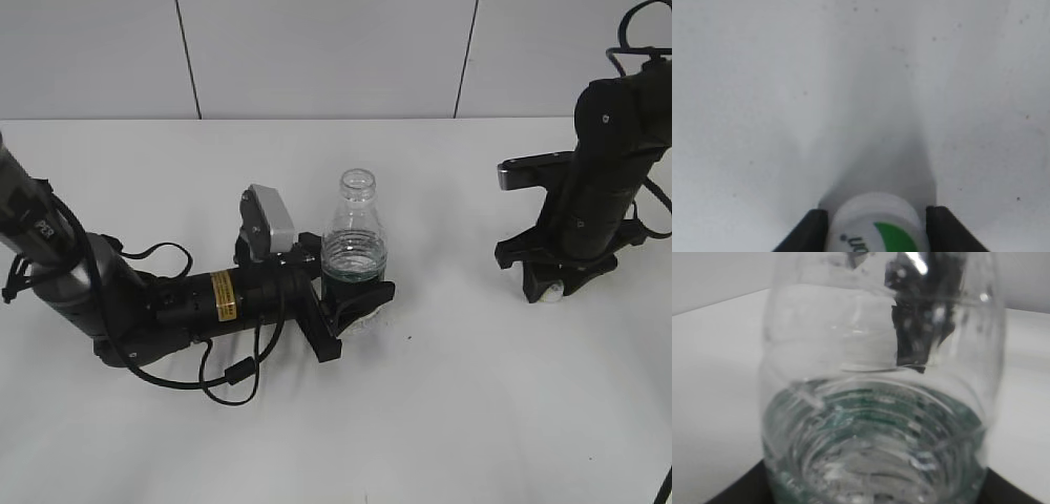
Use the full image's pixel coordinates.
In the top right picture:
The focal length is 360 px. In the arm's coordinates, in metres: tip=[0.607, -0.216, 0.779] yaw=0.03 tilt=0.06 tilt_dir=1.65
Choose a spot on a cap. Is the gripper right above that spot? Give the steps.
Cap: at (876, 247)
Where the gripper would land: (878, 236)
Gap right in the image ≈ 0.000 m
Gap up in the image ≈ 0.006 m, after correcting for the viewing angle (in raw pixels, the point is below the landing spot)
Image right, in the arm's axes = (cos(yaw), sin(yaw)) = (cos(0.03), sin(0.03)) = (1.000, 0.030)
Image up, in the arm's axes = (-sin(yaw), cos(yaw)) = (-0.030, 1.000)
Move = gap right × image right + gap up × image up = 0.000 × (1.000, 0.030) + 0.006 × (-0.030, 1.000) = (0.000, 0.006) m
New position = tip + move = (0.607, -0.216) + (0.000, 0.006) = (0.607, -0.210) m
Distance to move = √(0.000² + 0.006²) = 0.006 m
Lined up (within 0.02 m)? 0.006 < 0.02, so yes
